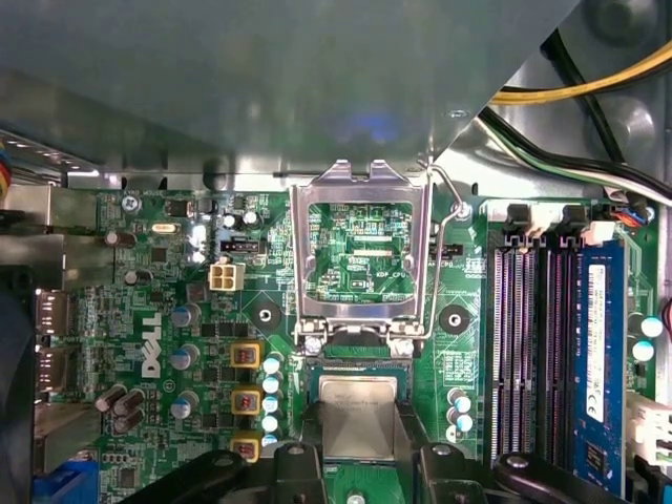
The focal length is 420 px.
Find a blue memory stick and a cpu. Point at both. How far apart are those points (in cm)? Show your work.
Blue memory stick: pixel (596, 345), depth ≈ 14.3 cm
Cpu: pixel (357, 419), depth ≈ 16.0 cm
Difference across the image ≈ 8.8 cm
Depth difference = 16.0 − 14.3 = 1.7 cm
Distance = √(difference across the image² + depth difference²) = √(8.8² + 1.7²) = 9.0 cm
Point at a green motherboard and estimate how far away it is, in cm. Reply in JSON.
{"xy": [158, 282], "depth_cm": 16.8}
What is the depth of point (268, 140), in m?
0.124
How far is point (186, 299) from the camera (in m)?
0.168
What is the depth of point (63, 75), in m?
0.082
